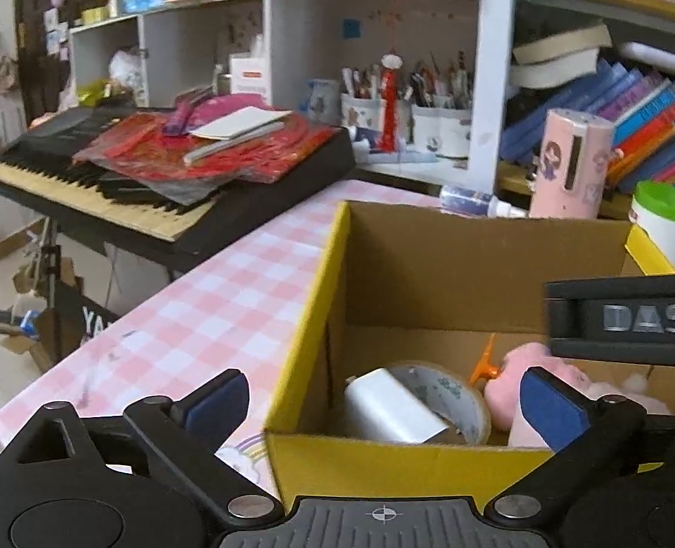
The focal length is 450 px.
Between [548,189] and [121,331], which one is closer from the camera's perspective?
[121,331]

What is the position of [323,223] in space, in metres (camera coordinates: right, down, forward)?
(-0.017, -0.062, 0.563)

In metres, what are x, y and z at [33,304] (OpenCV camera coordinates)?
(-0.961, 0.100, 1.195)

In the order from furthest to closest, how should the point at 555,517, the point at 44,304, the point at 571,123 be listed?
the point at 44,304
the point at 571,123
the point at 555,517

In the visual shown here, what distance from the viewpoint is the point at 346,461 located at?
162 millimetres

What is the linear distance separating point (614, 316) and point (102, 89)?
1359mm

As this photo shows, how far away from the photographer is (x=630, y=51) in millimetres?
461

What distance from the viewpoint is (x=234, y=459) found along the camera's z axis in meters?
0.277

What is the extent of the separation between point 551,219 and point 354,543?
31.4 centimetres

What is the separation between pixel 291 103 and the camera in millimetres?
812

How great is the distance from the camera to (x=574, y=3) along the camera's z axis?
19.65 inches

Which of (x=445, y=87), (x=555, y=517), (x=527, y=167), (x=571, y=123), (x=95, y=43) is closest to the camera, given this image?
(x=555, y=517)

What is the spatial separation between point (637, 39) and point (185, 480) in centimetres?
69.9

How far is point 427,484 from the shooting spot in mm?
165

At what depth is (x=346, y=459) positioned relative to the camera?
161 millimetres

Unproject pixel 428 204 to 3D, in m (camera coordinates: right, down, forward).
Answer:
(0.123, -0.095, 0.606)

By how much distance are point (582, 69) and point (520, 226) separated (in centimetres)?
32.8

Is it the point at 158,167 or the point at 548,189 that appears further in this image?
the point at 158,167

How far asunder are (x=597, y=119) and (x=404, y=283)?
12.34 inches

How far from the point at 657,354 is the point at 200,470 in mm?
97

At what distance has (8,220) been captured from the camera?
1975 mm

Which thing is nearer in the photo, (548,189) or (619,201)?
(548,189)

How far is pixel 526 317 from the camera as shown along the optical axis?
360 millimetres
